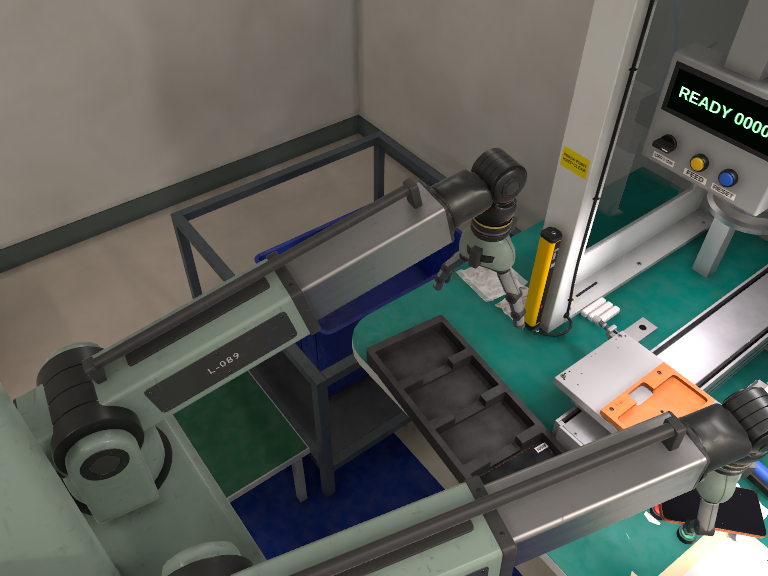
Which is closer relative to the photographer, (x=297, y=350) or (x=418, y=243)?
(x=418, y=243)

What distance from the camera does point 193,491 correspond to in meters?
0.914

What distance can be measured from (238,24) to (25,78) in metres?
0.830

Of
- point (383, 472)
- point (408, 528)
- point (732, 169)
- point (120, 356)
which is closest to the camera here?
point (408, 528)

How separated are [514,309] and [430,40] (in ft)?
6.448

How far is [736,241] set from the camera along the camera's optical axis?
1.699 metres

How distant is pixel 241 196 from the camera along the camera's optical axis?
2.216 metres

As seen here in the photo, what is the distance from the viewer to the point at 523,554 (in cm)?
70.8

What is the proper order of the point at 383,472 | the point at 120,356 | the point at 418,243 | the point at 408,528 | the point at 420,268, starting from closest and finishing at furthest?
1. the point at 408,528
2. the point at 120,356
3. the point at 418,243
4. the point at 383,472
5. the point at 420,268

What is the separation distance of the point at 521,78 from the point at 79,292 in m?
1.851

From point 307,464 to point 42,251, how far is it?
4.917ft

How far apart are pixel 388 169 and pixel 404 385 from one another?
2077 mm

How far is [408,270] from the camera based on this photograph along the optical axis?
252.4cm

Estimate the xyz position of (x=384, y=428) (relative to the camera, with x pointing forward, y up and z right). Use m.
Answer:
(2.037, -0.421, 0.002)

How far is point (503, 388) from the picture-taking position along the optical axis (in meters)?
1.321

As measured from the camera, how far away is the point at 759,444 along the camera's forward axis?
0.768 m

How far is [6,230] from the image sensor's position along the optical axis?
263.7cm

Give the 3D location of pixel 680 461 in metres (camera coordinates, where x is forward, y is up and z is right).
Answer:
(0.727, -0.185, 0.317)

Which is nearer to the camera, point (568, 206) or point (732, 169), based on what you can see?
point (732, 169)

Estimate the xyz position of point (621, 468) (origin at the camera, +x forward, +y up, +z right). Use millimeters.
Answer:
(725, -192, 253)

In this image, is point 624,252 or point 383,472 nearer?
point 624,252

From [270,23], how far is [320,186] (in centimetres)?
73.0

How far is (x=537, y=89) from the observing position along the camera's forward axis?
2.386 metres
